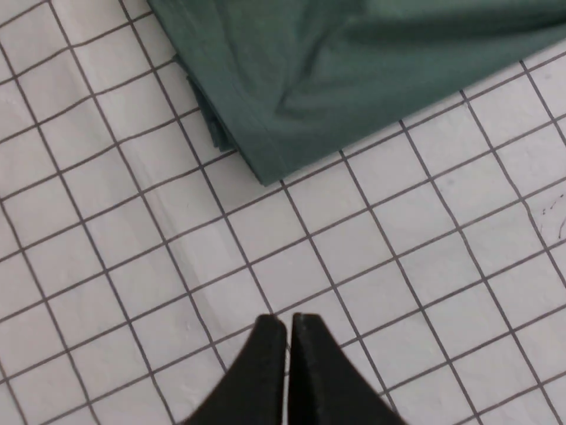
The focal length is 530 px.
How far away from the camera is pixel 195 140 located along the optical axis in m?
0.387

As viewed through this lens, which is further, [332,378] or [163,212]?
[163,212]

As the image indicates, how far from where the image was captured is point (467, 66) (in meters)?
0.384

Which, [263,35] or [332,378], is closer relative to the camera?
[332,378]

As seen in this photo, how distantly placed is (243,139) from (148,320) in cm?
14.6

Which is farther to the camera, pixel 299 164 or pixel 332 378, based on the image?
pixel 299 164

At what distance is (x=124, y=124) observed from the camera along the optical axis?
1.275ft

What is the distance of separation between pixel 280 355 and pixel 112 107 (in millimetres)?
336

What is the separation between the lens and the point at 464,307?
14.69 inches

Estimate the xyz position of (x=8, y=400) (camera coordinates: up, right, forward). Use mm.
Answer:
(-133, -195, 376)

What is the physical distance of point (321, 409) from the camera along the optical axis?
78 millimetres

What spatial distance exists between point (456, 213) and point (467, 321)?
0.248ft

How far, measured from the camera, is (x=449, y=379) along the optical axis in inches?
14.51

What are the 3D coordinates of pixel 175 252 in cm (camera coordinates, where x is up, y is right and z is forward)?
(-2.9, -7.7, 38.0)

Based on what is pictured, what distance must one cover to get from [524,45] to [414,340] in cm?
22.4

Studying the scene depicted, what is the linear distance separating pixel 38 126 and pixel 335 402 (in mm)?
376

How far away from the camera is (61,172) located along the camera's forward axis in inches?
15.32

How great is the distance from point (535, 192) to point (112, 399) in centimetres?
33.2

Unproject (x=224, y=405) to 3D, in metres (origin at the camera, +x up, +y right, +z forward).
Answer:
(-0.029, -0.009, 0.078)

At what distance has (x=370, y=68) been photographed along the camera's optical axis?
383 mm

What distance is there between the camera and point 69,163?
38.9 centimetres
